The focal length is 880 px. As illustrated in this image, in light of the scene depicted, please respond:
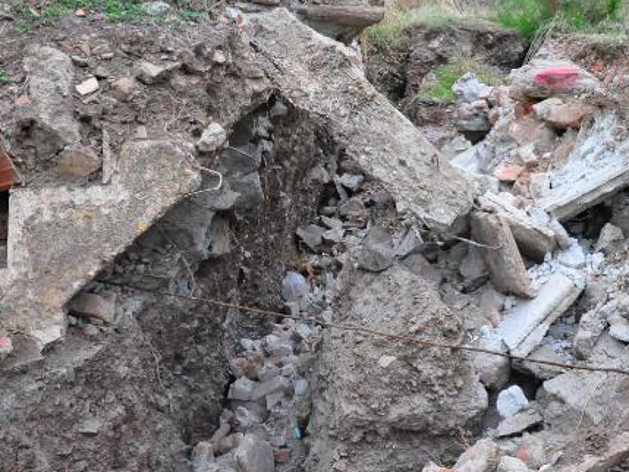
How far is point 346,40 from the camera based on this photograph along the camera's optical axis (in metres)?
7.28

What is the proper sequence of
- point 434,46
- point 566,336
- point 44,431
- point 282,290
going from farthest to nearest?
1. point 434,46
2. point 282,290
3. point 566,336
4. point 44,431

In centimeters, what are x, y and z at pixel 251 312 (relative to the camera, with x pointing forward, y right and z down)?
(601, -43, 53)

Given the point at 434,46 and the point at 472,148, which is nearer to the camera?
the point at 472,148

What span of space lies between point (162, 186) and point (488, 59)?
5.69 metres

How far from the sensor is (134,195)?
14.2ft

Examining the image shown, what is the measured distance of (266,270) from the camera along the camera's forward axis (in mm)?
6171

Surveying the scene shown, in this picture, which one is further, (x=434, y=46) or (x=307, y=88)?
(x=434, y=46)

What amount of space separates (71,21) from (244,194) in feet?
4.83

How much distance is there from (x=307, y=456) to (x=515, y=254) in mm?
1620

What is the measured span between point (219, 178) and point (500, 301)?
5.62ft

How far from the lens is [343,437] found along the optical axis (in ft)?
14.9

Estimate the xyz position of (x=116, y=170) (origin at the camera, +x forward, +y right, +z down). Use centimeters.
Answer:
(435, -99, -32)

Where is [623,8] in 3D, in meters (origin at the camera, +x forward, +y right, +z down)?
(8.53, 3.02, -2.23)

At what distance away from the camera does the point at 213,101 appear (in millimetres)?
4962

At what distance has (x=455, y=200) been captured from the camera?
4850 millimetres

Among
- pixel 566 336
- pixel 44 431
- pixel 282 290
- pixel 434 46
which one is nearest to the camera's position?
pixel 44 431

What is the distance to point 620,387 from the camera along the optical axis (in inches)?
164

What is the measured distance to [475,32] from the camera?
9399 millimetres

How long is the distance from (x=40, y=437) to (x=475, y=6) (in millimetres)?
8595

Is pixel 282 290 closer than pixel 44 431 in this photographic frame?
No

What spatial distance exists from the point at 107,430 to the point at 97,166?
1.29m

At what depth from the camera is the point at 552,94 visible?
6508 mm
